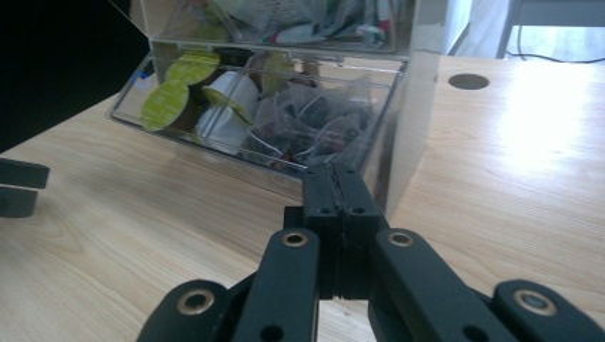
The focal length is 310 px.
The point at (281, 74) sits 28.2 cm from the camera.
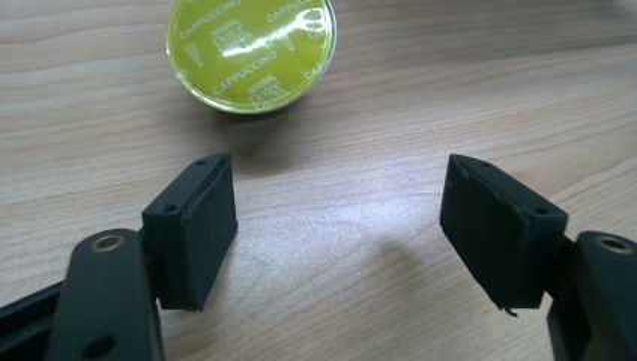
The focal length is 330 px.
The point at (481, 190) sits 8.2 cm from the camera.
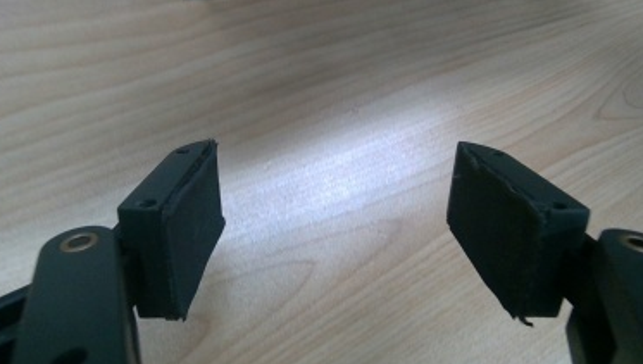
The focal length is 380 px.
The point at (206, 216) sits 9.0 cm from the camera.
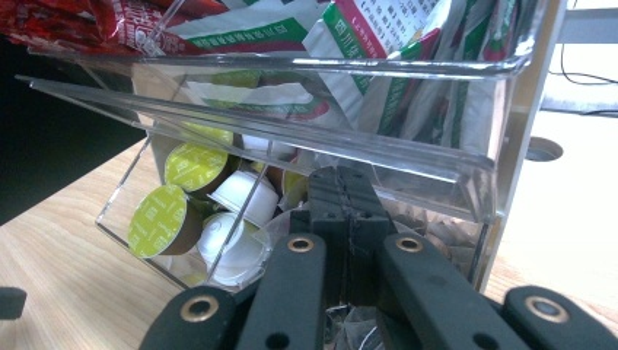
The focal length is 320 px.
The point at (582, 190) sits 28.8 cm from the camera.
